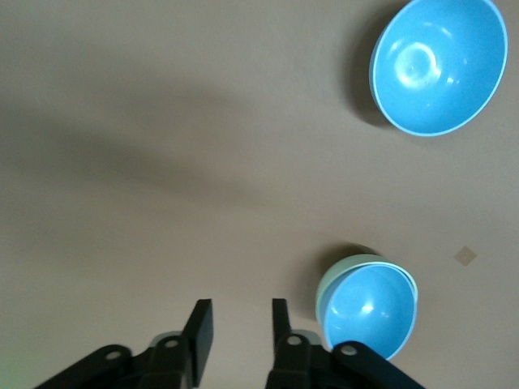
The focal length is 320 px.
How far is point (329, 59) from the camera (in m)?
0.349
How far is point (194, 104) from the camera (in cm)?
35.5
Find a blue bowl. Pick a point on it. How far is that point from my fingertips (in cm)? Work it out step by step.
Where the fingertips would meet: at (242, 316), depth: about 16.4 cm
Blue bowl: at (439, 58), depth: about 34.4 cm
Forward = object depth - fingertip depth = 34.4 - 16.4 = 18.0 cm
Right of the fingertips: about 20.6 cm
Down from the fingertips: about -21.6 cm
Straight-line distance = sqrt(forward^2 + right^2 + down^2) = sqrt(18.0^2 + 20.6^2 + (-21.6)^2) = 34.9 cm
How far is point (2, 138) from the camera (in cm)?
35.2
